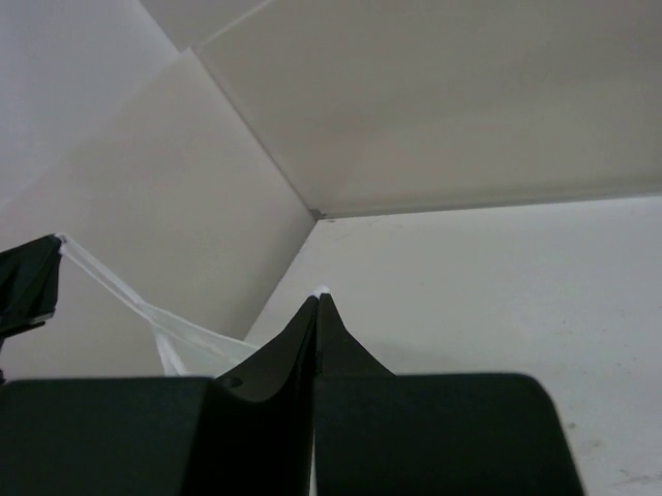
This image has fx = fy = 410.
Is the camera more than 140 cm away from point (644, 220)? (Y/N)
N.

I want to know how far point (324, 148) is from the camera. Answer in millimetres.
1020 mm.

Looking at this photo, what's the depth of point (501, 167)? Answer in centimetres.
81.9 cm.

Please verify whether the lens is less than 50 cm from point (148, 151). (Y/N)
N.

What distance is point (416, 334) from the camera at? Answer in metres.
0.744 m.

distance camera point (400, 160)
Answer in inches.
36.8 in.

